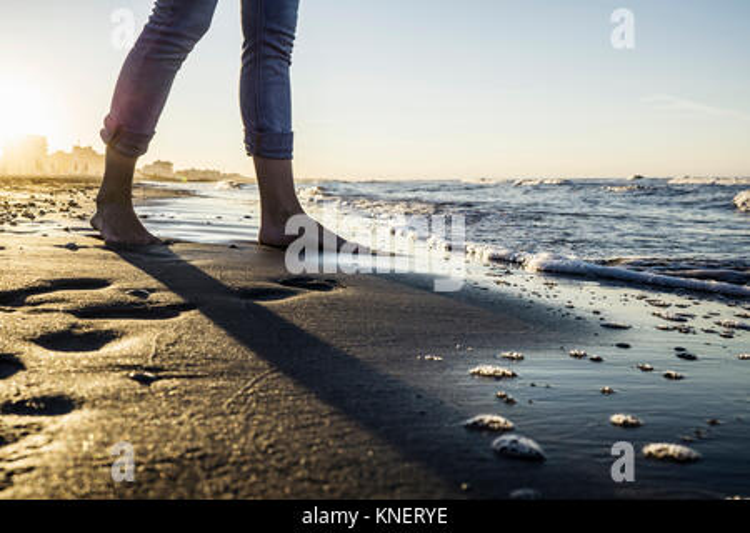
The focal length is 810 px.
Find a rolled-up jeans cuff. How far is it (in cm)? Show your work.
Location: (125, 140)
Endpoints: (100, 132), (147, 149)
Apparent size = sqrt((147 - 100)^2 + (149 - 132)^2) = 50 px
Physical size ≈ 13.5 cm
Depth = focal length * physical size / apparent size = 810 * 13.5 / 50 = 218.7 cm
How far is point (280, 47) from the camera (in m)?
2.303
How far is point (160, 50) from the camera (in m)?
2.098
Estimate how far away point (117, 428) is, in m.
1.015
